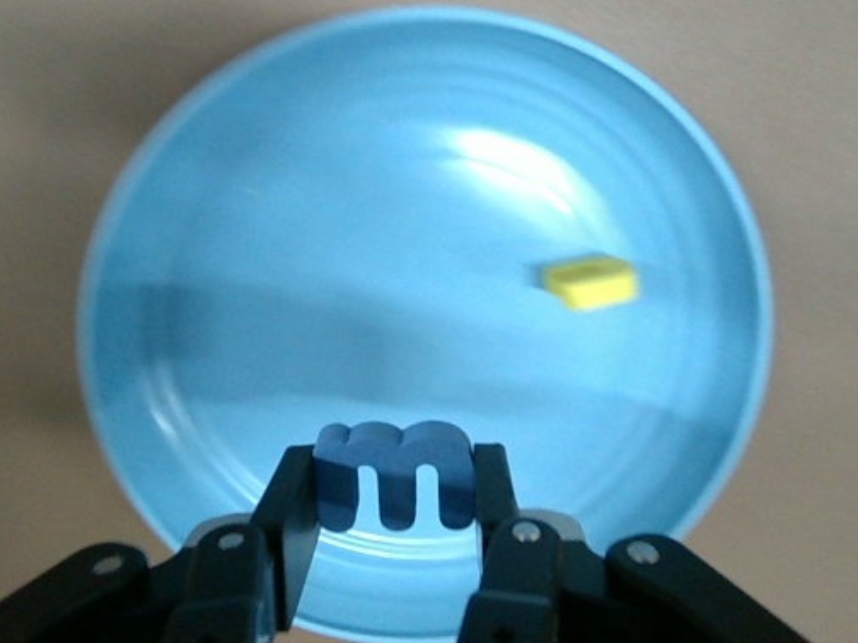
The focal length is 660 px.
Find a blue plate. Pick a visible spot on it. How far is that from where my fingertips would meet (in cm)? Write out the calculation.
Where the fingertips would meet: pixel (395, 476), depth ≈ 16.4 cm
Blue plate: pixel (323, 246), depth ≈ 19.8 cm
Forward = object depth - fingertip depth = 19.8 - 16.4 = 3.4 cm
Right of the fingertips ≈ -2.4 cm
Down from the fingertips ≈ -5.7 cm
Total distance = sqrt(forward^2 + right^2 + down^2) = sqrt(3.4^2 + (-2.4)^2 + (-5.7)^2) = 7.1 cm
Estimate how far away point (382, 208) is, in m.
0.197
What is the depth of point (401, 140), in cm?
19.2
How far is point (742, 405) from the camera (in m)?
0.200
